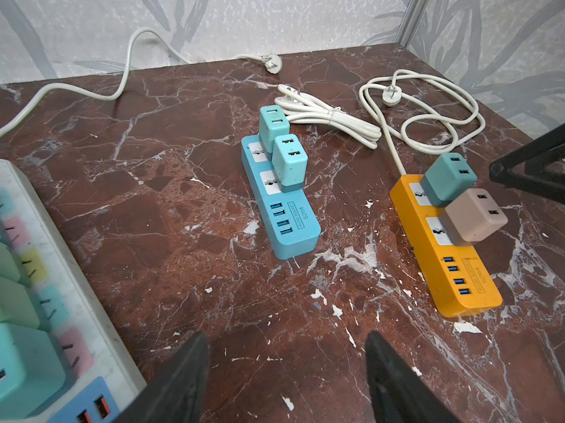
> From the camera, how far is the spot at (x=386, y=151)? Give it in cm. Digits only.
38.1
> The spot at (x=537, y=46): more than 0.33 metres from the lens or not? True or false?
True
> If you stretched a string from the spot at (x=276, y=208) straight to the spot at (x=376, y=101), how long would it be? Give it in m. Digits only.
0.343
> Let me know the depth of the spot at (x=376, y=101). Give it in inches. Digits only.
18.2
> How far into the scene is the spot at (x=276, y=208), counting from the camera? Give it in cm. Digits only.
25.9
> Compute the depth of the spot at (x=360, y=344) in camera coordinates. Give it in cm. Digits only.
22.1
